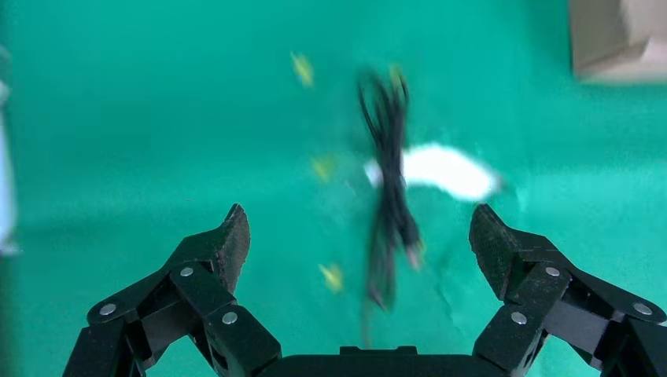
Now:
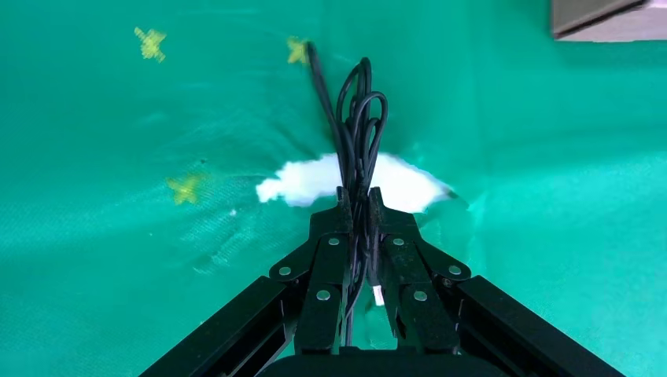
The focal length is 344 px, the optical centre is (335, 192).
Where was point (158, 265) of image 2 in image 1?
[297, 224]
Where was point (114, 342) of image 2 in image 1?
[263, 279]
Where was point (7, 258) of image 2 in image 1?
[202, 209]
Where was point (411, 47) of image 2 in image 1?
[475, 81]
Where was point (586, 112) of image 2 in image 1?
[603, 133]
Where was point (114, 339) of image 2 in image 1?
[263, 277]
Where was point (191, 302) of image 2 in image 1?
[317, 254]
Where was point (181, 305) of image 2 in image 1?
[310, 255]
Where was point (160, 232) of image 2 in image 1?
[300, 200]
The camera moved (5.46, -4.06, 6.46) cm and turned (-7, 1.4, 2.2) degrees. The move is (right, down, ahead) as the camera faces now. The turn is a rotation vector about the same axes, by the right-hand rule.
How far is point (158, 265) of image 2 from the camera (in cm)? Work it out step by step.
In image 1: (297, 224)
Lens distortion: small
Corrected for the turn = (297, 224) rotated by (7, -1.4, -2.2) degrees = (289, 184)
Shift in x = 289 - 158 = 131 px
Pixels from centre = 289 - 335 = -46 px
Depth = (focal length · move right - pixels from centre · move ahead) / shift = (344 · 5.46 - (-46) · 6.46) / 131 = (1878.24 - (-297.16)) / 131 = 2175.4 / 131 = 16.6 cm
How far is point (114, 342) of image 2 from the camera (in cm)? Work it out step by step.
In image 1: (263, 279)
Lens distortion: small
Corrected for the turn = (263, 279) rotated by (7, -1.4, -2.2) degrees = (259, 239)
Shift in x = 259 - 114 = 145 px
Pixels from centre = 259 - 335 = -76 px
Depth = (focal length · move right - pixels from centre · move ahead) / shift = (344 · 5.46 - (-76) · 6.46) / 145 = (1878.24 - (-490.96)) / 145 = 2369.2 / 145 = 16.3 cm
